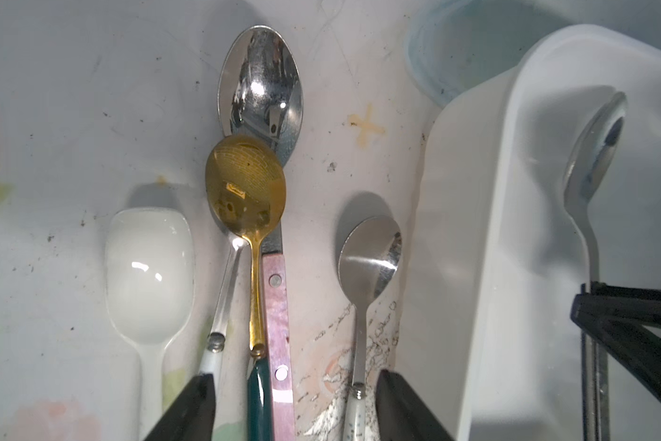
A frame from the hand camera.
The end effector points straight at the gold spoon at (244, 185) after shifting 0.024 metres to the left and 0.024 metres up.
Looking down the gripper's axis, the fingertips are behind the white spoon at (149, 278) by 0.048 metres.
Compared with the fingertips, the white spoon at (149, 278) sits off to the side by 0.066 metres to the left.
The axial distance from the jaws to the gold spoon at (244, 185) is 0.069 metres.
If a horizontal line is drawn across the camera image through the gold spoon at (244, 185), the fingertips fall below it.
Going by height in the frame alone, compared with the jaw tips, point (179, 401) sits lower.
